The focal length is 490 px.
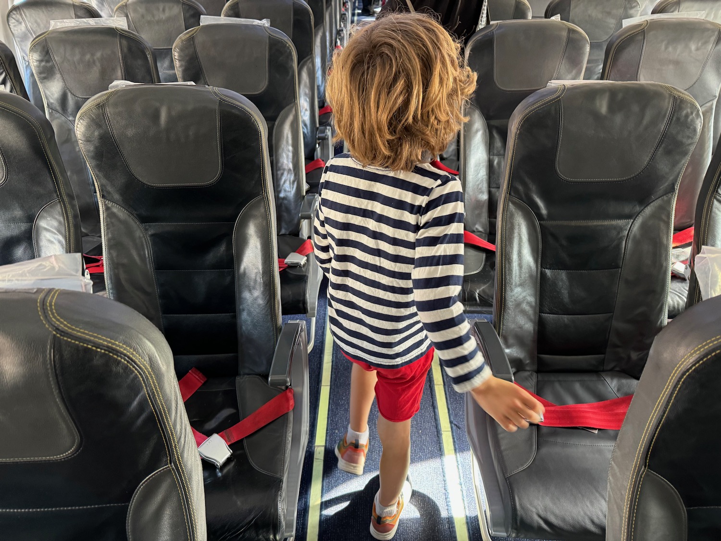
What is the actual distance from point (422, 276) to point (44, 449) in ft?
1.96

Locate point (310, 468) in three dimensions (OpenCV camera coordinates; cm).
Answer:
(-16, 63, 157)

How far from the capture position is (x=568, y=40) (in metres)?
1.78

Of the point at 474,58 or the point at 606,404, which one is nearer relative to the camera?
the point at 606,404

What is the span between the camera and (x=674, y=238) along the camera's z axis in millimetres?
1817

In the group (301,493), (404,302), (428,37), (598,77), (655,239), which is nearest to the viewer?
(428,37)

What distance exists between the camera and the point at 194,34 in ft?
5.73

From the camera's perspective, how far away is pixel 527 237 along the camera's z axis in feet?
4.09

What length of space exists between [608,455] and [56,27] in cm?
229

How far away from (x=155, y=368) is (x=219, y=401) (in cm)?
76

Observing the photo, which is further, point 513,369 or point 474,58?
point 474,58

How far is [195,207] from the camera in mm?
1209

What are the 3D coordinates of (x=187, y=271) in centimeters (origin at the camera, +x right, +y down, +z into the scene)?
(-45, 0, 127)

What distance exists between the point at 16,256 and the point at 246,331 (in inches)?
24.3

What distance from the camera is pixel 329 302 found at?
1.19 metres

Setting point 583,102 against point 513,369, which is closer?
point 583,102

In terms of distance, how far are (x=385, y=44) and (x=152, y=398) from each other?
0.66 metres

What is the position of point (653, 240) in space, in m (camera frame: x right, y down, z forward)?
(0.75, -0.08, 1.25)

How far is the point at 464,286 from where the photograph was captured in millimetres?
1711

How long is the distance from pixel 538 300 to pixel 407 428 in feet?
1.57

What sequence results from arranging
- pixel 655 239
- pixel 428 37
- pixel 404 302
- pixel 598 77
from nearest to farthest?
pixel 428 37 < pixel 404 302 < pixel 655 239 < pixel 598 77

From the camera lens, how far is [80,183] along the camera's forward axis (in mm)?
2061

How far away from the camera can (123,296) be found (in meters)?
1.27
